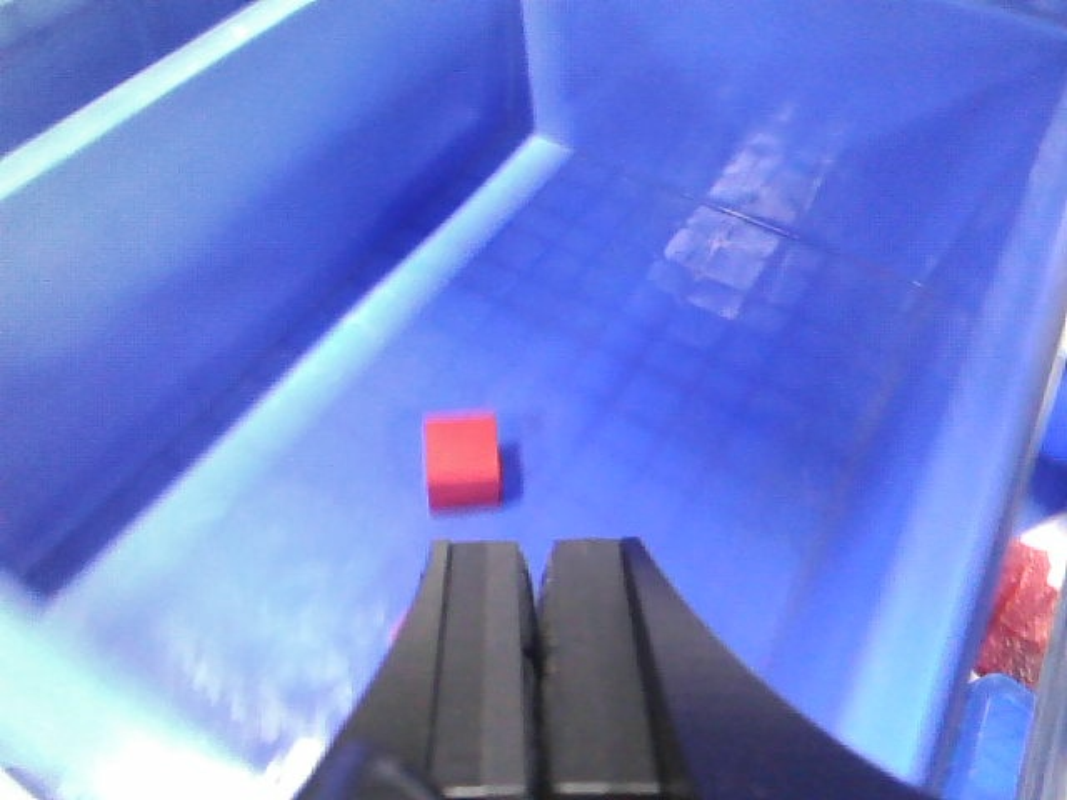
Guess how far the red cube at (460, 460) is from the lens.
397 mm
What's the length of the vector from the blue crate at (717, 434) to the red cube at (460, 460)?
144 mm
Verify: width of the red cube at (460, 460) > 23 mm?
Yes
